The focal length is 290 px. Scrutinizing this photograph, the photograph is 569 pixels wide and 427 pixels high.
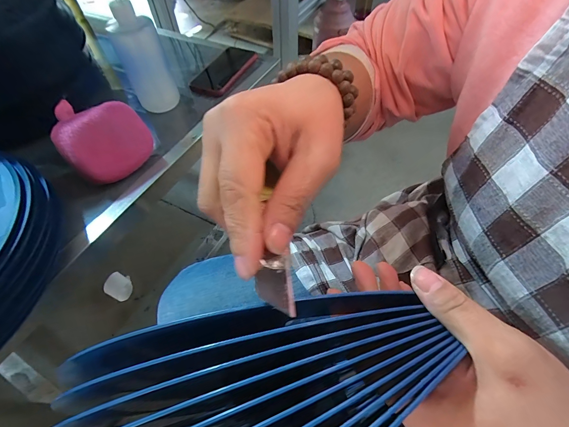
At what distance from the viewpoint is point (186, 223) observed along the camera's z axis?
93.1 centimetres

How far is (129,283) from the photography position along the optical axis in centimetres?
82.1

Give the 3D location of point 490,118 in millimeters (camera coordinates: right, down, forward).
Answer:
(151, -70, 216)

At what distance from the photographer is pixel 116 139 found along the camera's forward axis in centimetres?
42.9

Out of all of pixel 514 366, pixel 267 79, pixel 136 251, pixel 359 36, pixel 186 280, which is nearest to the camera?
pixel 514 366

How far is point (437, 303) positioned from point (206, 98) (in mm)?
550

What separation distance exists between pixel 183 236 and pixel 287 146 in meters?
0.81

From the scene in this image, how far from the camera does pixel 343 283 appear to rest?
338mm

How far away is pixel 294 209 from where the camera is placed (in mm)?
148

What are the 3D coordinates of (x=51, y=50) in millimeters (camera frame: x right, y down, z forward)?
(-378, -263, 479)

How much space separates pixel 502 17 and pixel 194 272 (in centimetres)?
36.8

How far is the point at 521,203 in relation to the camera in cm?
19.2

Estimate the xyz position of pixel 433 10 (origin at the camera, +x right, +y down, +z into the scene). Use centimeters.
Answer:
(11.9, -16.1, 23.5)

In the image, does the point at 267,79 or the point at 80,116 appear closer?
the point at 80,116

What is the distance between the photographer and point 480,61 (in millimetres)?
216

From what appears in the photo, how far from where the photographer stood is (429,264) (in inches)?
11.61

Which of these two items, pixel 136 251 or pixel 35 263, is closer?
pixel 35 263

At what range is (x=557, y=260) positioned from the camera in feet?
0.59

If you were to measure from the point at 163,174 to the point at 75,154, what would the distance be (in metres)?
0.11

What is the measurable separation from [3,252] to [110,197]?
0.467 feet

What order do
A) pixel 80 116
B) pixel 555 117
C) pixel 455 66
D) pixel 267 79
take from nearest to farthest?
pixel 555 117 → pixel 455 66 → pixel 80 116 → pixel 267 79

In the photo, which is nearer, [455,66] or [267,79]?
[455,66]

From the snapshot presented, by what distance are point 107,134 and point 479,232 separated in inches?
18.20
